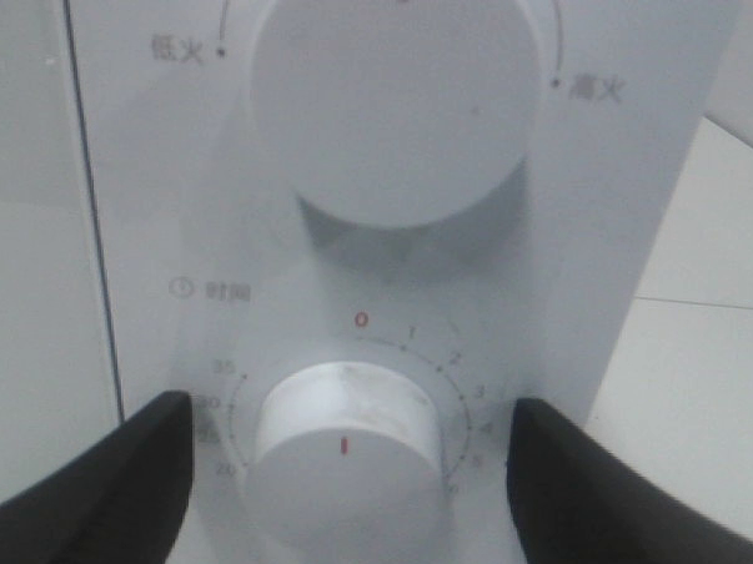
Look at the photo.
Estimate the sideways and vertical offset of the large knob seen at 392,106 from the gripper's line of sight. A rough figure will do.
right 0 cm, up 6 cm
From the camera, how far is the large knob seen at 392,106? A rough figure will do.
8 cm
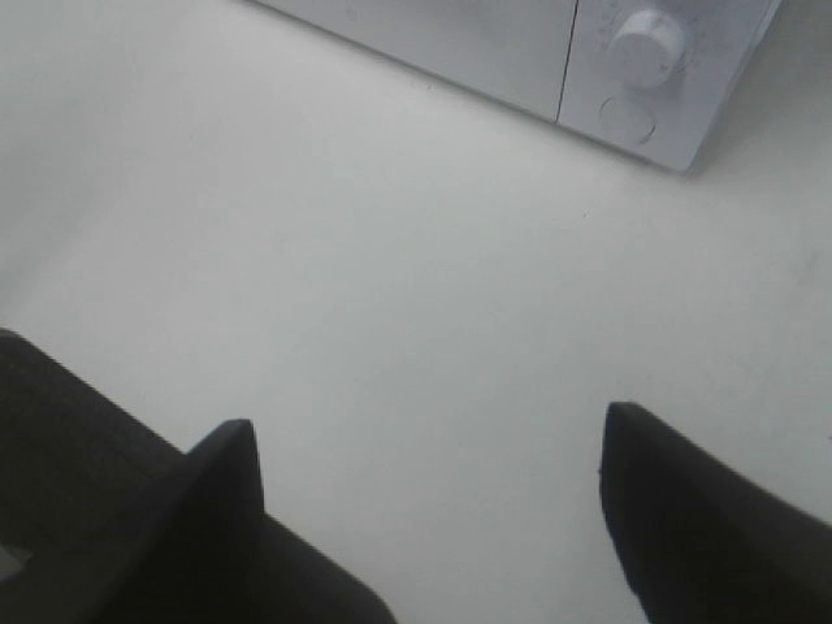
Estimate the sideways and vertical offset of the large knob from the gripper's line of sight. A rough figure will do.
right 13 cm, up 7 cm
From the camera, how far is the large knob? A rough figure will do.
35 cm
